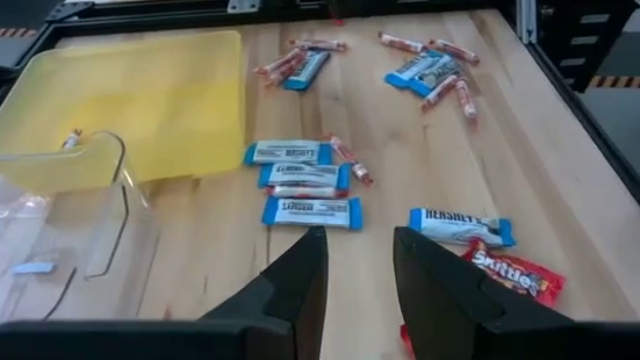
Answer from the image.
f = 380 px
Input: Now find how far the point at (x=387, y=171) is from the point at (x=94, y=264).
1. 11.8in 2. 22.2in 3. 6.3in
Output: 1.
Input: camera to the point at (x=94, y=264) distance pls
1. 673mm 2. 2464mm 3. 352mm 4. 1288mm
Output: 3.
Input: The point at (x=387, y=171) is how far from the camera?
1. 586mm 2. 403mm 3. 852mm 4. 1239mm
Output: 2.
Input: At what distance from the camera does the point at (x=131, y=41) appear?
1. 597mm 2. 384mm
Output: 1.
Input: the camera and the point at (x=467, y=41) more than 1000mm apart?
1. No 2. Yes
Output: 1.
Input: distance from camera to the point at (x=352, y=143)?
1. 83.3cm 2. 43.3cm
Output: 2.
